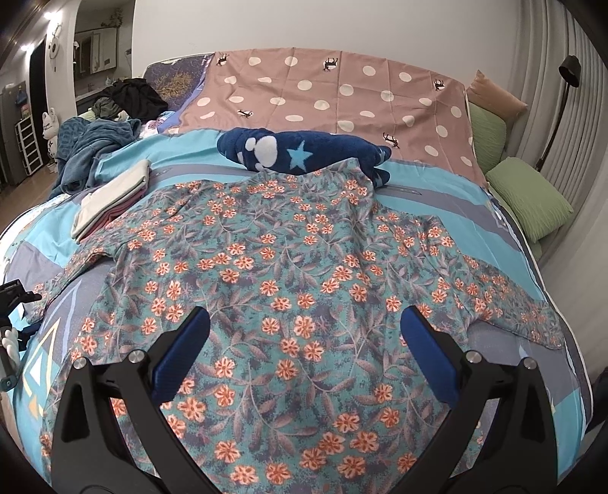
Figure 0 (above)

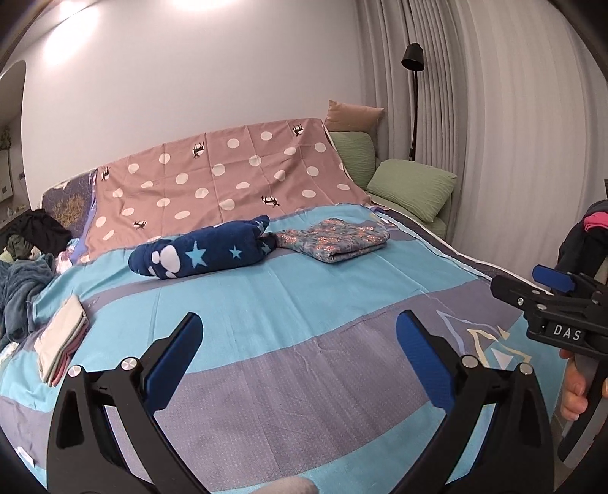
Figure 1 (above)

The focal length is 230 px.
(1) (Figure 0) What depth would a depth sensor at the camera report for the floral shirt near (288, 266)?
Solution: 255 millimeters
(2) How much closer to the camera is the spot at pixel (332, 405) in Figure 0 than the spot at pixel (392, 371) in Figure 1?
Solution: 91 millimeters
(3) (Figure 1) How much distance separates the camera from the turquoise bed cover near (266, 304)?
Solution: 377 millimeters
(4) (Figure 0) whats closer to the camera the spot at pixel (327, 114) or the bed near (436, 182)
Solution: The bed near (436, 182)
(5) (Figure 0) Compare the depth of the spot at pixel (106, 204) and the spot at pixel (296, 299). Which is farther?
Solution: The spot at pixel (106, 204)
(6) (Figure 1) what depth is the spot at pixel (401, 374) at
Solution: 236 millimeters
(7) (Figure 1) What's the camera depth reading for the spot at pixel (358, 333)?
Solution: 307 millimeters
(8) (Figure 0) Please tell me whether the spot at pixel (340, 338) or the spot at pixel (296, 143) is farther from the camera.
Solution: The spot at pixel (296, 143)
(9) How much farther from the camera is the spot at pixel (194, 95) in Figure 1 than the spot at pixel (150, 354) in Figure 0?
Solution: 1004 millimeters
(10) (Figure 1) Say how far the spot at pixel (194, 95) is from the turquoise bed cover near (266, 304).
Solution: 1337 millimeters
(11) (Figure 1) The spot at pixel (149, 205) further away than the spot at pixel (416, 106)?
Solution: No
